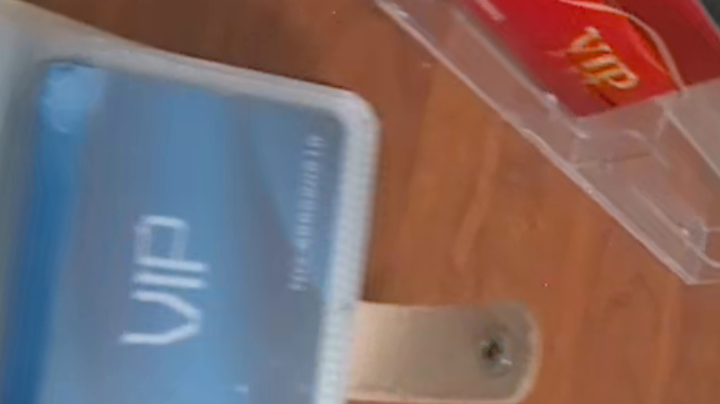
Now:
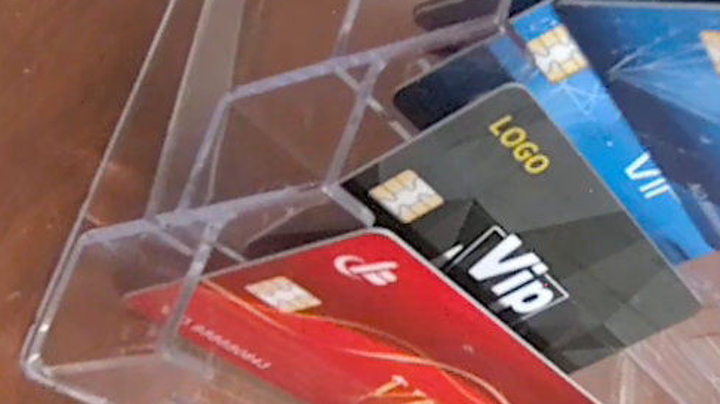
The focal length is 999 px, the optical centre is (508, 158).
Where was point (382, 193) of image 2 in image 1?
out of view
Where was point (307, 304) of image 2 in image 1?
out of view
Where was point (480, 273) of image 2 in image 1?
out of view
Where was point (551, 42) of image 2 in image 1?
out of view
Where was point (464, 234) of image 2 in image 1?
out of view
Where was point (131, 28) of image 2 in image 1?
out of view
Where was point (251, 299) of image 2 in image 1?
out of view
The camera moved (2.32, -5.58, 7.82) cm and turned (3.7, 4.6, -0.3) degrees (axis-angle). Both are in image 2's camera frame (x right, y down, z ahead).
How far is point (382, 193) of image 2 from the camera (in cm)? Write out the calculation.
In image 1: out of view, so can't triangulate
Depth ≈ 16.3 cm
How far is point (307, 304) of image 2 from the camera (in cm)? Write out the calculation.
In image 1: out of view, so can't triangulate
Depth ≈ 17.2 cm
